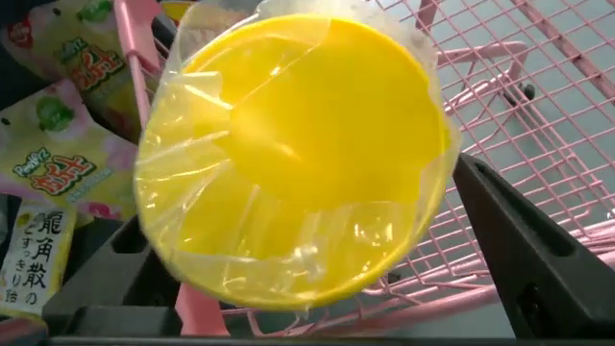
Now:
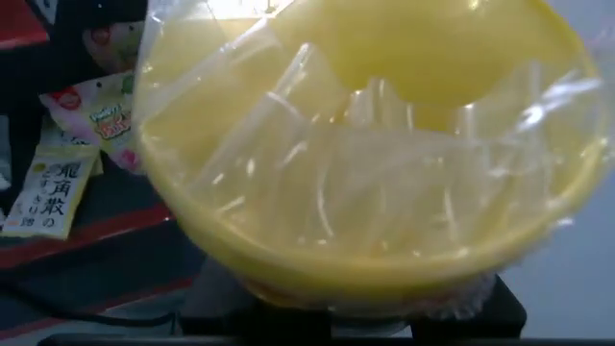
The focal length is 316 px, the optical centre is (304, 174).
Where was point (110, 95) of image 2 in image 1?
[26, 134]
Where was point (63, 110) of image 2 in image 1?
out of view
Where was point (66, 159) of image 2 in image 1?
[50, 206]
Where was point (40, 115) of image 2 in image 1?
hidden
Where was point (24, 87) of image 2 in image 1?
out of view
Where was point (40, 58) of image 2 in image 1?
out of view
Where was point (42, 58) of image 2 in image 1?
out of view
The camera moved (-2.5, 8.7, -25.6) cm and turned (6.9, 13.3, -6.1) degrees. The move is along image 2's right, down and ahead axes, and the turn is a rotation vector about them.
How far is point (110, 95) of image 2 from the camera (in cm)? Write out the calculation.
Same point in image 1: (26, 134)
Lens distortion: small
Corrected for the turn = (26, 134) rotated by (-6.9, -13.3, 6.1) degrees = (-128, 125)
Disparity in x = -128 - 110 = -238 px
Pixels from centre = -128 - 304 = -432 px
Depth = (focal length * move right - pixels from centre * move ahead) / disparity = (316 * (-2.5) - (-432) * (-25.6)) / (-238) = (-790 - 11059.2) / (-238) = -11849.2 / (-238) = 49.8 cm
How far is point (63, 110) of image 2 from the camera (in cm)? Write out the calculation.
Same point in image 1: out of view, so can't triangulate
Estimated depth ~ 49.4 cm
